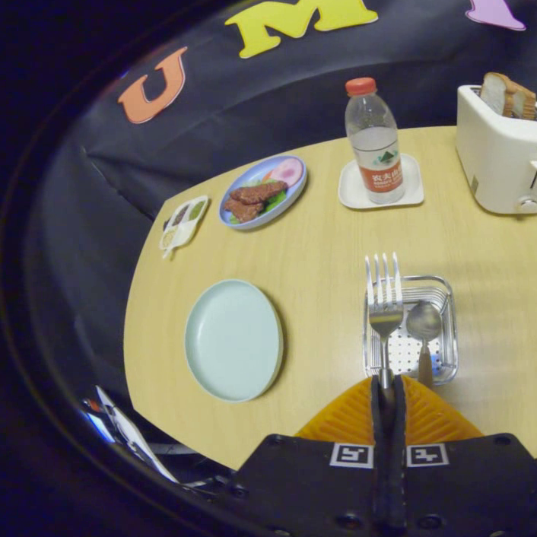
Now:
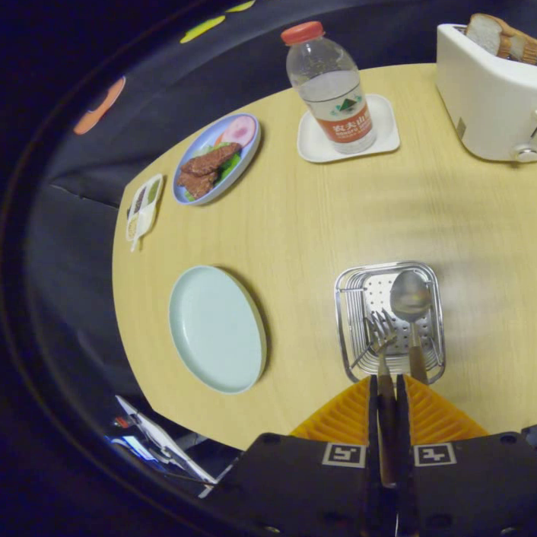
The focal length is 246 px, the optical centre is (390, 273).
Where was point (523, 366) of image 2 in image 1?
[530, 396]
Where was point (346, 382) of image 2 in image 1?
hidden
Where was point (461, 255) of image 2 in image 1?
[472, 292]
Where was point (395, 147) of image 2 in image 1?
[420, 201]
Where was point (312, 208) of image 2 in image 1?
[346, 246]
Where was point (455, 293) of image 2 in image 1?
[468, 328]
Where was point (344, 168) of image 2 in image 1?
[376, 216]
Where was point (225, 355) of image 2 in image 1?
[235, 367]
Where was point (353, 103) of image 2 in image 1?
[391, 156]
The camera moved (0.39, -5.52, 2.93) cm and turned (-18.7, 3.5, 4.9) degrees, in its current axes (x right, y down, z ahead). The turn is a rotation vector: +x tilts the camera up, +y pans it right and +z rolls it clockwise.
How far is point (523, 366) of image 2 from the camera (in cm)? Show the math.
Same point in image 1: (530, 396)
Lens distortion: too large to triangulate
Estimated depth ≈ 24.6 cm
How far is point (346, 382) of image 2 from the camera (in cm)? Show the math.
Same point in image 1: hidden, so can't triangulate
Estimated depth ≈ 26.6 cm
